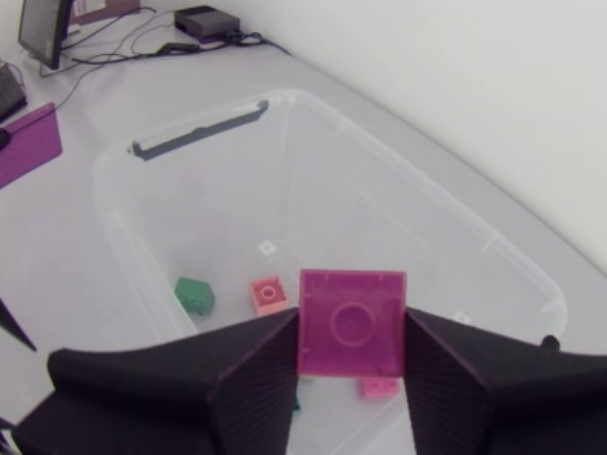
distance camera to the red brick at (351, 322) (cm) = 9.5
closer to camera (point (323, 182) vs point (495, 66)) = point (323, 182)
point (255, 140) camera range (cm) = 30.1
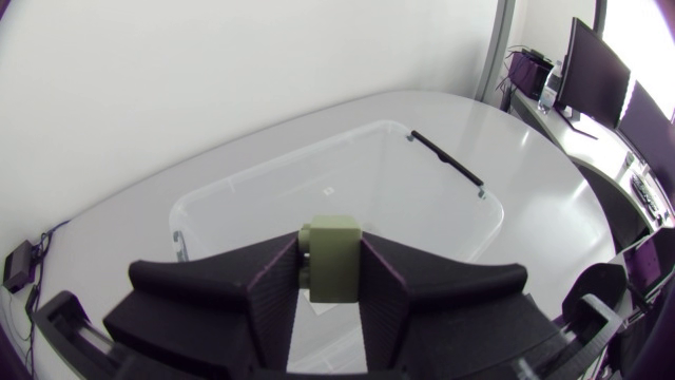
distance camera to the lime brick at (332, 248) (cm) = 8.8
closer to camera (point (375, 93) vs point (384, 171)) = point (384, 171)
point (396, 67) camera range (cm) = 74.0
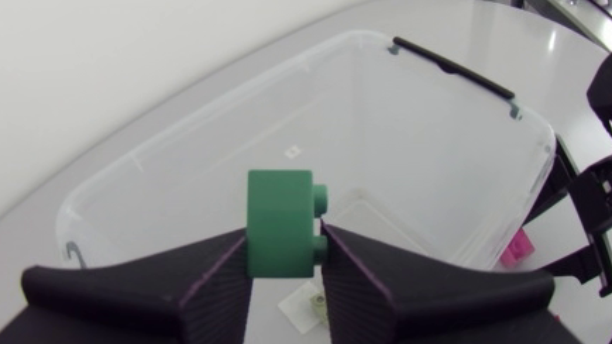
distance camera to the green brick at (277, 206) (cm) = 9.8
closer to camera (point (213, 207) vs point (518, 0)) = point (213, 207)
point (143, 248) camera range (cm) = 21.4
